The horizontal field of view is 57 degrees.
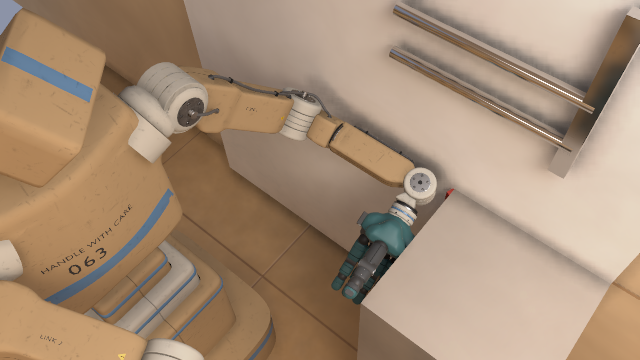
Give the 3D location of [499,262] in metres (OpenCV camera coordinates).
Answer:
(0.364, 0.167, 1.194)

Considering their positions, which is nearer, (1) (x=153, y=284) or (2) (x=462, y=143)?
(2) (x=462, y=143)

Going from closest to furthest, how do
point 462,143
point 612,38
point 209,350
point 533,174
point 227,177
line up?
point 612,38 → point 533,174 → point 462,143 → point 209,350 → point 227,177

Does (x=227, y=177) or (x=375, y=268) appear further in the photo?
(x=227, y=177)

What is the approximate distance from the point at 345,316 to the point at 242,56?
0.86 metres

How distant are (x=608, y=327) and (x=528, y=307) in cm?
37.0

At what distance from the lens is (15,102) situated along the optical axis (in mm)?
698

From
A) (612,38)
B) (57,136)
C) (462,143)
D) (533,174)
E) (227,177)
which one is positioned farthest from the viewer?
(227,177)

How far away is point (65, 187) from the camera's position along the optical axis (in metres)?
0.89

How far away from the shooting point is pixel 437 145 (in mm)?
1228

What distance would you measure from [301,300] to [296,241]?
0.21 meters

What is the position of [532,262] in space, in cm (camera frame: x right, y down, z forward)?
(43.0, 16.7, 119.1)

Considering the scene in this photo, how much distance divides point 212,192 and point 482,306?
4.011ft

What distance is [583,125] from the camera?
89.6 cm

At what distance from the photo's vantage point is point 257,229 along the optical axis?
2032 mm

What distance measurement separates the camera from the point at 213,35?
1.55m

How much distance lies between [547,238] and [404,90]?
419mm

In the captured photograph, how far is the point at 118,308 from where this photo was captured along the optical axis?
4.109ft

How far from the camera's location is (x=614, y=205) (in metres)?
1.01

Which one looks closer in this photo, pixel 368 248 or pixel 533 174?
pixel 533 174

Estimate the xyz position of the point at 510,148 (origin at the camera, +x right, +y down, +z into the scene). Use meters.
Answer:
(0.352, -0.058, 1.086)

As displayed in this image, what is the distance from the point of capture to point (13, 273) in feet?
2.94

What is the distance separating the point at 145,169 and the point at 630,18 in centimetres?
78.6
